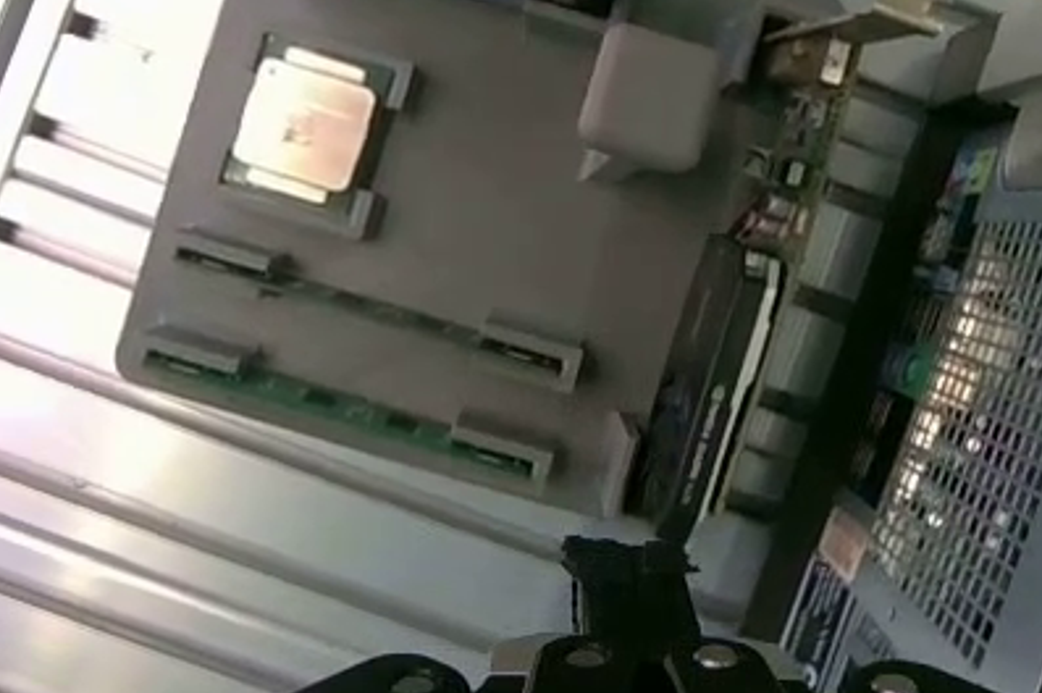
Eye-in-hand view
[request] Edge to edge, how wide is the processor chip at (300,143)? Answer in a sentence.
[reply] From the image, the width of the processor chip at (300,143) is estimated at 4.3cm.
